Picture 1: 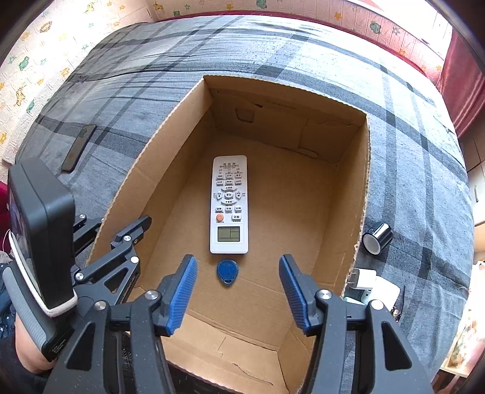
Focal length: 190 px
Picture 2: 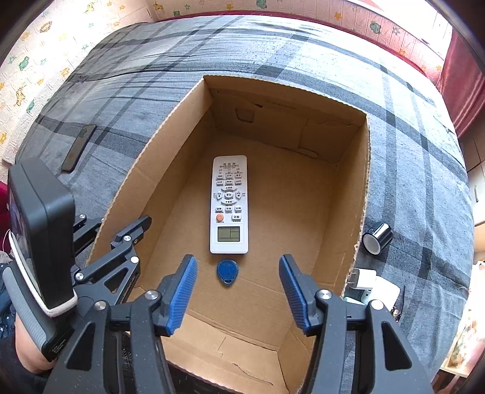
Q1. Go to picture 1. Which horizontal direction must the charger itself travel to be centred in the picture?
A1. left

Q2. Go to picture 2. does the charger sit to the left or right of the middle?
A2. right

